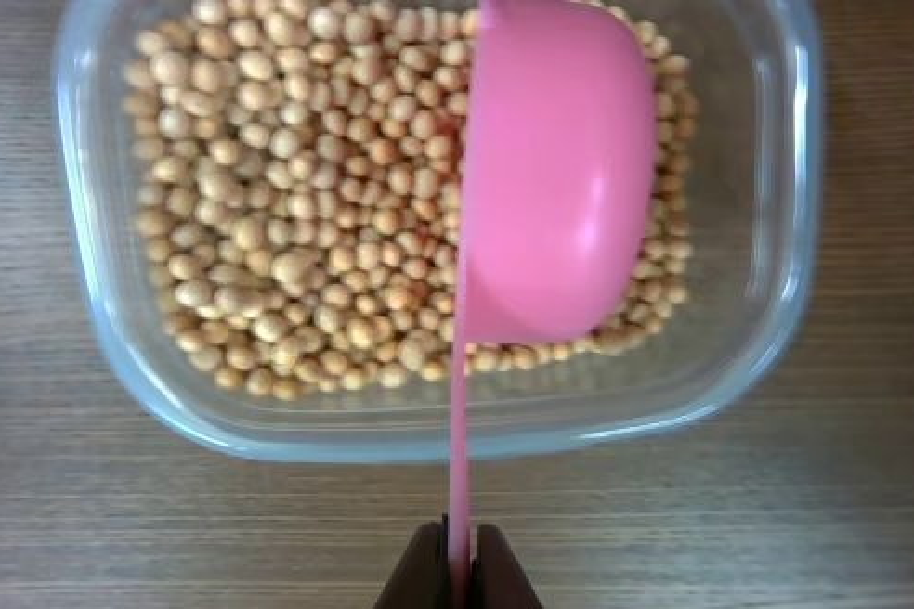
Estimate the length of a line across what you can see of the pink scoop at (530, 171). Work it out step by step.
Real size ~ 3.3 cm
Edge pixels: (464, 167), (651, 179)
Size in pixels = sqrt((651 - 464)**2 + (179 - 167)**2) = 187 px
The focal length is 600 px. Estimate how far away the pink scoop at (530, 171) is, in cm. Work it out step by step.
Depth = focal length * real size / size in pixels = 600 * 3.3 / 187 = 10.6 cm
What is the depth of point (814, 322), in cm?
21.6
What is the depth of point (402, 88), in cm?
14.1
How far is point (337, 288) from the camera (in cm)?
14.4
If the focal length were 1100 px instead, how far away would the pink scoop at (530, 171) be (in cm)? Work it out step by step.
Depth = focal length * real size / size in pixels = 1100 * 3.3 / 187 = 19.4 cm
